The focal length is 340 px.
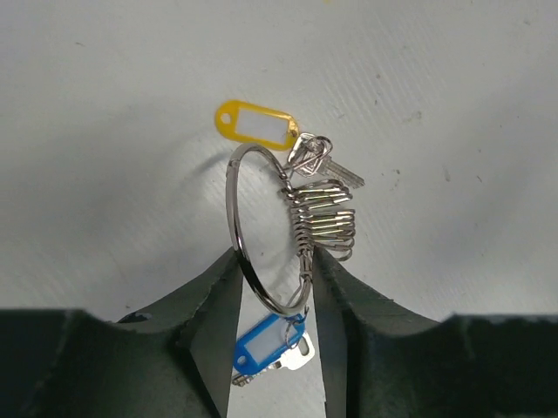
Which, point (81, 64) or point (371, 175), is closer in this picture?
point (81, 64)

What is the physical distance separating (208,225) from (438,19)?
0.209 meters

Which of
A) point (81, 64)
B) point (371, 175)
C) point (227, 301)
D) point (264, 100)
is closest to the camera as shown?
point (227, 301)

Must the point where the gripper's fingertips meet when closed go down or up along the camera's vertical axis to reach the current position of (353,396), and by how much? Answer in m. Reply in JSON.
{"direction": "down", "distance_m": 0.020}

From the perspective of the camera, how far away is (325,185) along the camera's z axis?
0.212 metres

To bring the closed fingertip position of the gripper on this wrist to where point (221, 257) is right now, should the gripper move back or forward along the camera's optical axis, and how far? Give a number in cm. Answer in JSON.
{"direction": "back", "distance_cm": 1.9}

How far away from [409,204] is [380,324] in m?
0.180

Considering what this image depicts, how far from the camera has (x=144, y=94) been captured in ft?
0.580

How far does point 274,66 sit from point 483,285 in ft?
0.725

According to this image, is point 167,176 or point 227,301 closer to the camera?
point 227,301

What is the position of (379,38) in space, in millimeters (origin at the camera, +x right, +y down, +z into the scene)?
(65, -112, 219)

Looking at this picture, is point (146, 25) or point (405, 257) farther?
point (405, 257)

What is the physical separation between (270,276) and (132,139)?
107 mm

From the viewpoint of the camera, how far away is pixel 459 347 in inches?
1.36

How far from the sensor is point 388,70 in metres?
0.222

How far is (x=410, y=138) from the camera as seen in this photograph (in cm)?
23.1

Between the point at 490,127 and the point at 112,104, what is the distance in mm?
256

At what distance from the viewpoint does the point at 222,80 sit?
189 millimetres

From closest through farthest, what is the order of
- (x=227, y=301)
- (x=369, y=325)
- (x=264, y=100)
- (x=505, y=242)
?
1. (x=369, y=325)
2. (x=227, y=301)
3. (x=264, y=100)
4. (x=505, y=242)

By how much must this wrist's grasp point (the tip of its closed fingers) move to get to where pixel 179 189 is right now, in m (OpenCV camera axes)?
(-0.054, -0.031, 0.035)

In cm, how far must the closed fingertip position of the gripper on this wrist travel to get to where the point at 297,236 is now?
5.9

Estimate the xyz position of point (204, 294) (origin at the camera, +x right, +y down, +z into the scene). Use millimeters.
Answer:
(-20, 22, 91)

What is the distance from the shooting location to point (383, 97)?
22.2 cm

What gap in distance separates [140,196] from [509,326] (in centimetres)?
17.5

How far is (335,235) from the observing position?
214mm

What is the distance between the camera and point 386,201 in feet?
0.745

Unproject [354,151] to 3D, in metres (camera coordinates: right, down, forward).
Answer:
(0.048, -0.039, 0.217)
